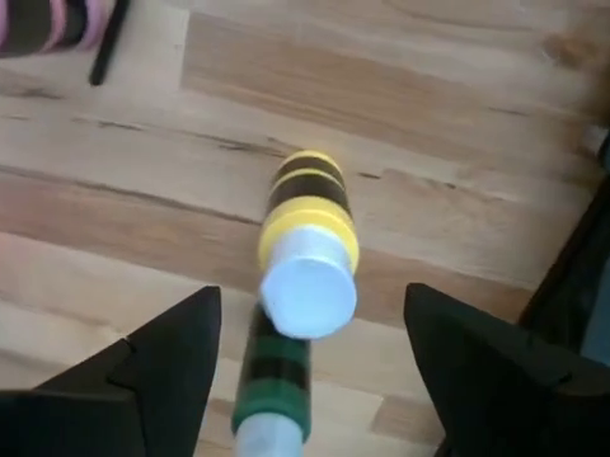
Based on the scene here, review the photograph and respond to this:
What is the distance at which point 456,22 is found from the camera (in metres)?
0.180

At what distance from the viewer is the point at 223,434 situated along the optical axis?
29.5cm

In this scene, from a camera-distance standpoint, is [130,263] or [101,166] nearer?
[101,166]

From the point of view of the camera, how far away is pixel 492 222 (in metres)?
0.221

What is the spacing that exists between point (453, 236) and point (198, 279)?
143 millimetres

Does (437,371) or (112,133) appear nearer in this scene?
(437,371)

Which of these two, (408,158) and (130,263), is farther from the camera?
(130,263)

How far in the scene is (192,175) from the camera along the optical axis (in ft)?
0.684

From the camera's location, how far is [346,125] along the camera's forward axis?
0.197 metres

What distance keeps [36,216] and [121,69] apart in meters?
0.098

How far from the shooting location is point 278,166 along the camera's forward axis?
20.6 centimetres

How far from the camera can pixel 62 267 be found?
0.763 feet

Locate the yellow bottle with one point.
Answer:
(309, 259)

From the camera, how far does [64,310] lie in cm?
24.7

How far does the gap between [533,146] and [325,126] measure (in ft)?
0.331

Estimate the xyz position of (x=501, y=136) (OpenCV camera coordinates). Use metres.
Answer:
(0.094, -0.044, 0.202)

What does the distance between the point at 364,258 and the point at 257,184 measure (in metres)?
0.070

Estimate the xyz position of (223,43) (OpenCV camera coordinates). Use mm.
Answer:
(-37, -83, 182)
